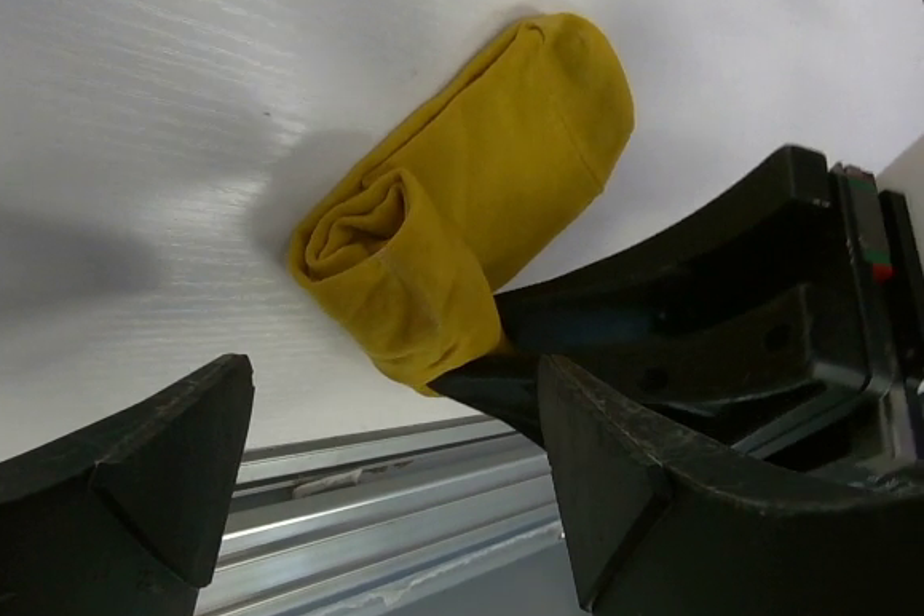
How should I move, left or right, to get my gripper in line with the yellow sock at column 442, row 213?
Right.
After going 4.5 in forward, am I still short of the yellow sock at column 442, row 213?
No.
